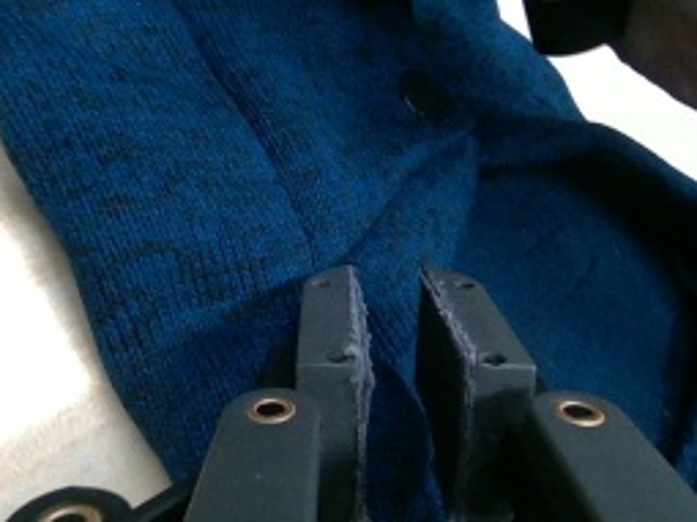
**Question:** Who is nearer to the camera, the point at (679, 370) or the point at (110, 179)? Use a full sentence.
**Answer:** In this photo, of the point at (679, 370) and the point at (110, 179), the one closer to the camera is the point at (110, 179).

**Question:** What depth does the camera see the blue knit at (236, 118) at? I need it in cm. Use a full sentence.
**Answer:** The blue knit at (236, 118) lies at roughly 13.2 cm from the camera.

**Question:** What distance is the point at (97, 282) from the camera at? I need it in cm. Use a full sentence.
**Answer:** Measured from the camera, the point at (97, 282) is 9.4 cm away.

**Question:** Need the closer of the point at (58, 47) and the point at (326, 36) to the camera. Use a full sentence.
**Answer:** Checking the point at (58, 47) against the point at (326, 36), the one with less depth is the point at (58, 47).

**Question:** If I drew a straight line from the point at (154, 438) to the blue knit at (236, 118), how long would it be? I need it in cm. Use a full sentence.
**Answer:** A straight line from the point at (154, 438) to the blue knit at (236, 118) would be 7.2 cm long.

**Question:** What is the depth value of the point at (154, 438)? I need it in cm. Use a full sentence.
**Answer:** The range from the camera to the point at (154, 438) is 9.3 cm.

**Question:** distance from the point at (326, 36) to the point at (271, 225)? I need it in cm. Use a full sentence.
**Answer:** The point at (326, 36) and the point at (271, 225) sit about 8.3 cm from each other.

